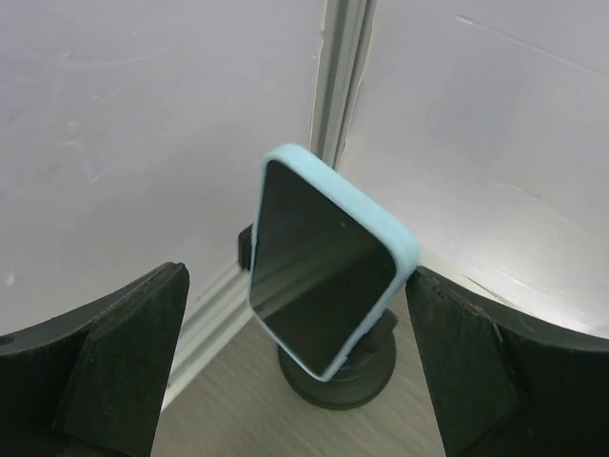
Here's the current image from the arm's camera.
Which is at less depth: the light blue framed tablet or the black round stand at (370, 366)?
light blue framed tablet
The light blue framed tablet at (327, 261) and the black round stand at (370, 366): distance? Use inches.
8.3
